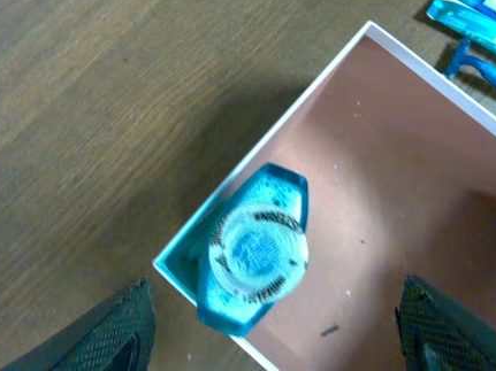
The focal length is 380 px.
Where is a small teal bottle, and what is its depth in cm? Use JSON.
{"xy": [253, 257], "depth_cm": 11.7}
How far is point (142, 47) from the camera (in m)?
0.317
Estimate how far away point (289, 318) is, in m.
0.279
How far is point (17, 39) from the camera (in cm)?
31.1
